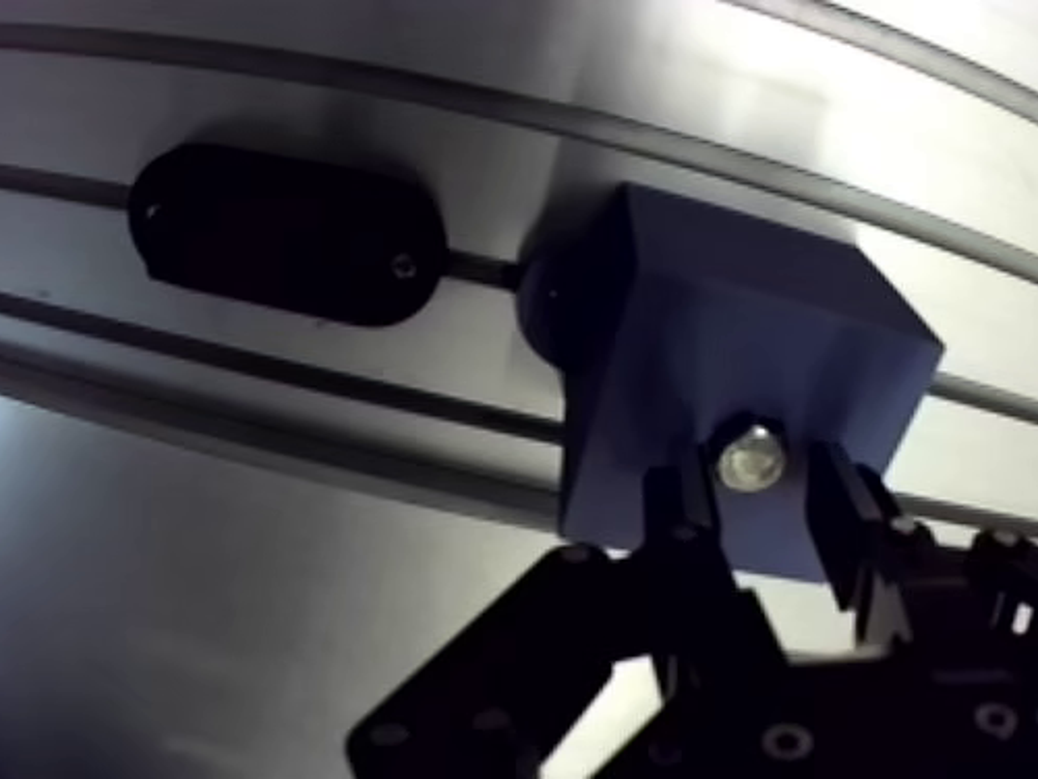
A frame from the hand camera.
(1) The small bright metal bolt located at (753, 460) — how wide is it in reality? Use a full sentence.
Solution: Measured across, the small bright metal bolt located at (753, 460) comes to 0.017 meters.
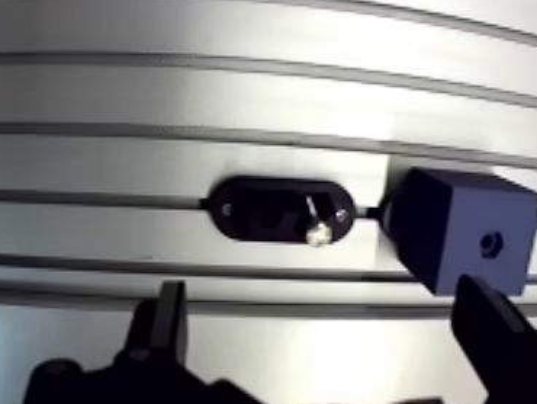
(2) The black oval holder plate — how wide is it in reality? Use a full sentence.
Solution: Measured across, the black oval holder plate comes to 0.045 meters.
